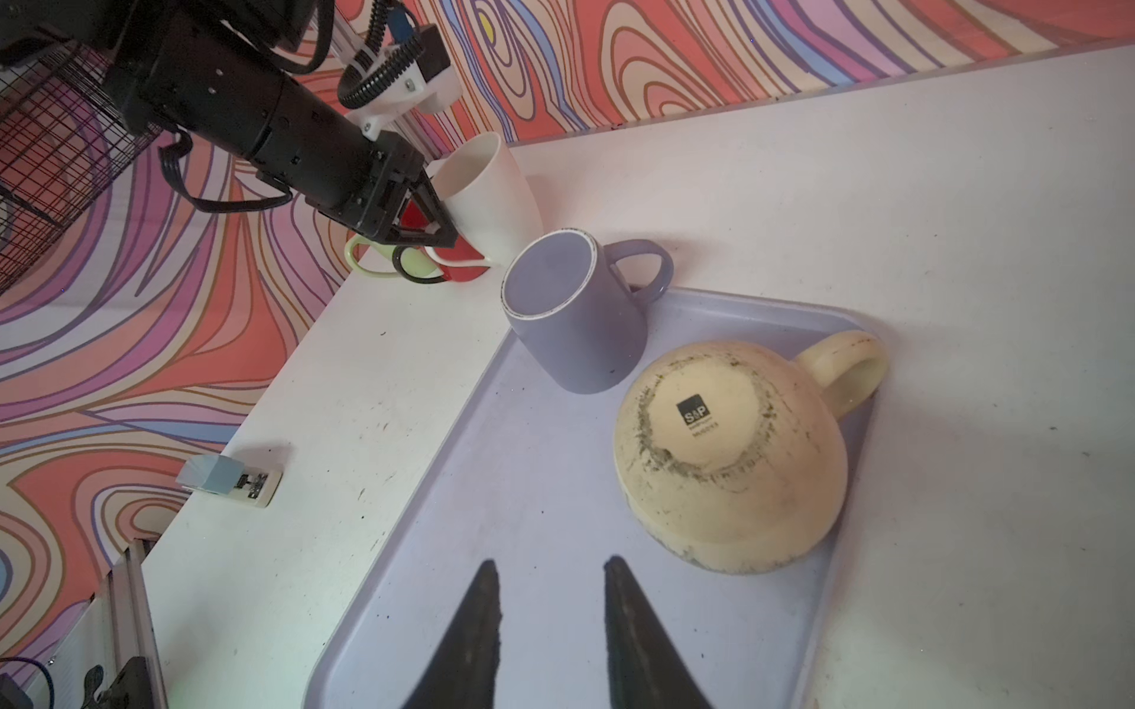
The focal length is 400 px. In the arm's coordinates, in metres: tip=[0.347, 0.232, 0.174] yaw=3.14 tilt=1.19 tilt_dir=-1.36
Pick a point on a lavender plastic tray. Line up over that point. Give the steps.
Lavender plastic tray: pixel (518, 498)
Where the gripper would land: (682, 635)
Error right in the picture ≈ -0.101 m
Error up in the picture ≈ 0.084 m
Picture right, in the arm's axes = (cos(yaw), sin(yaw)) = (cos(3.14), sin(3.14)) = (-1.000, 0.002)
Picture up, in the arm's axes = (-sin(yaw), cos(yaw)) = (-0.002, -1.000)
Move = error right · picture right + error up · picture up = -0.101 · (-1.000, 0.002) + 0.084 · (-0.002, -1.000) = (0.101, -0.084) m
New position = tip + move = (0.347, 0.232) + (0.101, -0.084) = (0.448, 0.148) m
Length of the move = √(0.101² + (-0.084)²) = 0.131 m
Lined up already (within 0.02 m)? 0.131 ≥ 0.02, so no
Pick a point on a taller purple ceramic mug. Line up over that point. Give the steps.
Taller purple ceramic mug: pixel (577, 316)
Where the gripper would land: (682, 635)
Error right in the picture ≈ -0.014 m
Error up in the picture ≈ 0.151 m
Picture right, in the arm's axes = (cos(yaw), sin(yaw)) = (cos(3.14), sin(3.14)) = (-1.000, 0.002)
Picture up, in the arm's axes = (-sin(yaw), cos(yaw)) = (-0.002, -1.000)
Move = error right · picture right + error up · picture up = -0.014 · (-1.000, 0.002) + 0.151 · (-0.002, -1.000) = (0.014, -0.151) m
New position = tip + move = (0.347, 0.232) + (0.014, -0.151) = (0.361, 0.081) m
Length of the move = √(0.014² + (-0.151)²) = 0.152 m
Lined up already (within 0.02 m)? 0.152 ≥ 0.02, so no
